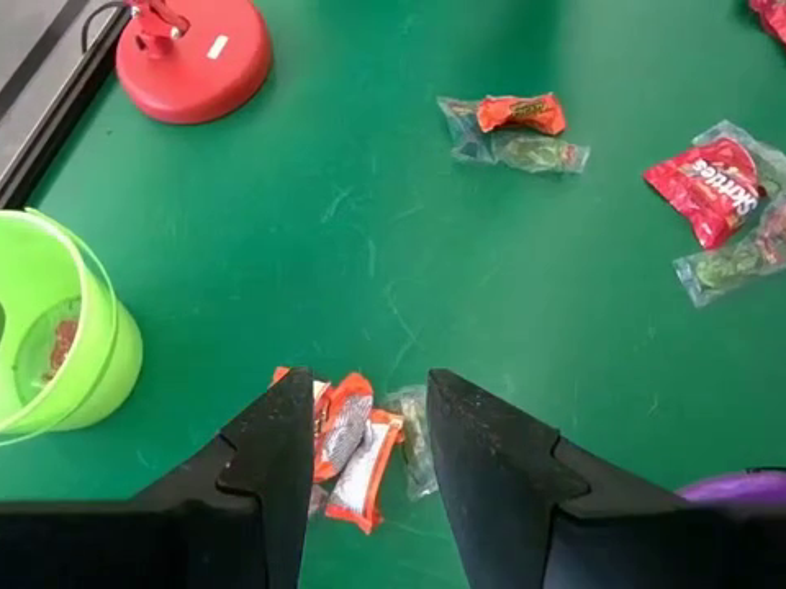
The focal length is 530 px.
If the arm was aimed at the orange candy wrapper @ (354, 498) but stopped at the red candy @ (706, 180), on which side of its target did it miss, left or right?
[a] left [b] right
[b] right
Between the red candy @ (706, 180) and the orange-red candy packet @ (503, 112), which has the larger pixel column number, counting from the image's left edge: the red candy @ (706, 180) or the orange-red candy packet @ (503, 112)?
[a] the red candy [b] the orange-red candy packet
[a] the red candy
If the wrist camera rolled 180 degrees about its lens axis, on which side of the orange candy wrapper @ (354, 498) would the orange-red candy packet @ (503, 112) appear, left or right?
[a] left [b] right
[a] left
